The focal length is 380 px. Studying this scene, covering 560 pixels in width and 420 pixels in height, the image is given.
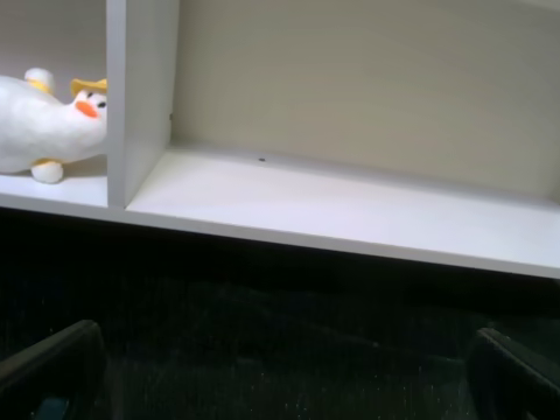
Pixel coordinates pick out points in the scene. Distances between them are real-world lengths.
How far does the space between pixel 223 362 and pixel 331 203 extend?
0.174 m

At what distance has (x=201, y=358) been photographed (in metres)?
0.287

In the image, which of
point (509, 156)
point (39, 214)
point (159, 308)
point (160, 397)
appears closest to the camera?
point (160, 397)

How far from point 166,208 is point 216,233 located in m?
0.046

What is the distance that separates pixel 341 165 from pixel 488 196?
7.47 inches

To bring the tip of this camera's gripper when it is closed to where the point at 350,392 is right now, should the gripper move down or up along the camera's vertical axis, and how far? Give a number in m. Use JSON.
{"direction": "down", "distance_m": 0.107}

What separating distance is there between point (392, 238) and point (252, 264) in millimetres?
146

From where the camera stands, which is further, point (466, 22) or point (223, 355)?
point (466, 22)

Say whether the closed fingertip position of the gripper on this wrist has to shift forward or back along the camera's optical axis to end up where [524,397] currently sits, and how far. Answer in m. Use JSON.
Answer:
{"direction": "back", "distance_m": 0.024}

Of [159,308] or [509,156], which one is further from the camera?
[509,156]

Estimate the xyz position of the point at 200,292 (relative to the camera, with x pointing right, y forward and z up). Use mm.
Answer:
(-73, 349, -75)

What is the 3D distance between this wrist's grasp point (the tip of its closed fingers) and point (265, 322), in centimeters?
24.3

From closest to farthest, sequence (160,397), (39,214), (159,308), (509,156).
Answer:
1. (160,397)
2. (159,308)
3. (39,214)
4. (509,156)

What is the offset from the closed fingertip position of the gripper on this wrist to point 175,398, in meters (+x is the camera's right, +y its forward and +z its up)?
(-0.073, 0.159, -0.098)

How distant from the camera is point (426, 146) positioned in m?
0.478

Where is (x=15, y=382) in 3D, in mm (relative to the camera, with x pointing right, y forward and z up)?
(-47, 67, -30)

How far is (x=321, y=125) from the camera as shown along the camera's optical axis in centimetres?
46.1

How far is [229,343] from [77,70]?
13.55 inches

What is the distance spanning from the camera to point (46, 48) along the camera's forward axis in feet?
1.373

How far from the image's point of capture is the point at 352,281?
39.7 cm

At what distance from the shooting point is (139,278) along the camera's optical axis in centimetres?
35.2

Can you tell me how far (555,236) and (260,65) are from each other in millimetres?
374

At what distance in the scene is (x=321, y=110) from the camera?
452 mm

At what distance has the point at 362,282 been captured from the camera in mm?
398

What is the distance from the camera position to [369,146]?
476 mm

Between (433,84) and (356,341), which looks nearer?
(356,341)

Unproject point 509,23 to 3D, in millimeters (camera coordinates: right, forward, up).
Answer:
(252, 412, 205)
